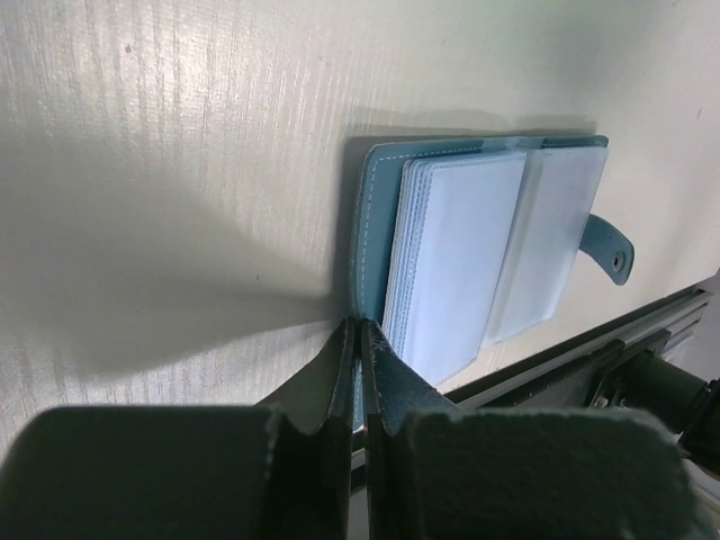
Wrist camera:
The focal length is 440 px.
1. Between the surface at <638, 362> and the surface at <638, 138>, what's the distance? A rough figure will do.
28 centimeters
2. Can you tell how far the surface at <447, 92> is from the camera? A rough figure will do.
14 centimeters
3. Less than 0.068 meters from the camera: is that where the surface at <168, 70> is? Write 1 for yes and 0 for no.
0
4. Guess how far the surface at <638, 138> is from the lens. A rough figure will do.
25 centimeters
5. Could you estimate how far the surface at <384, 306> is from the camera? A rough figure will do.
15 centimeters
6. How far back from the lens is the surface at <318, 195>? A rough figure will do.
13 centimeters
